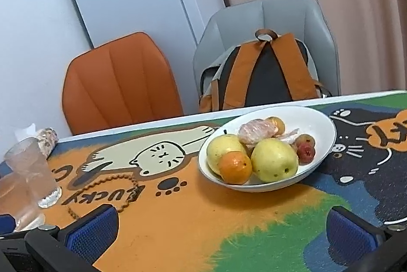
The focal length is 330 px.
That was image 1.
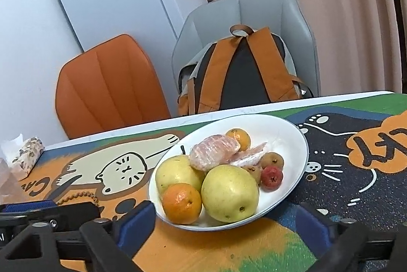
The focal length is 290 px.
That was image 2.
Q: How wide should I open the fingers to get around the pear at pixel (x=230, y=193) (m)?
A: 0.059 metres
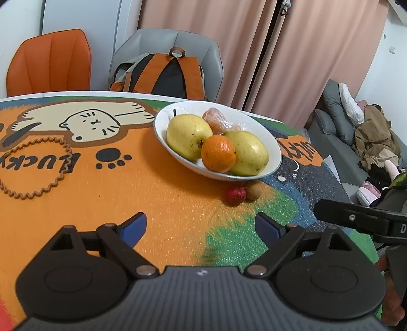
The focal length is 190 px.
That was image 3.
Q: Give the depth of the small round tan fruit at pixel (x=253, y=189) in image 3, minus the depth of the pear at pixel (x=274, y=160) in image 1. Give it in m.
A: -0.152 metres
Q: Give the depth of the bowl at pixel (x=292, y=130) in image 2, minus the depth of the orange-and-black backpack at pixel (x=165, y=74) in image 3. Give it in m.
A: -0.256 metres
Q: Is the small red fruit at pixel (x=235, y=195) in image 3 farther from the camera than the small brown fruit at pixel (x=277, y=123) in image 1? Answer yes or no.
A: no
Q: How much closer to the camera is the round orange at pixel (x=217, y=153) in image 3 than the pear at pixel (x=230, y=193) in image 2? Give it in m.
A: 0.066 metres
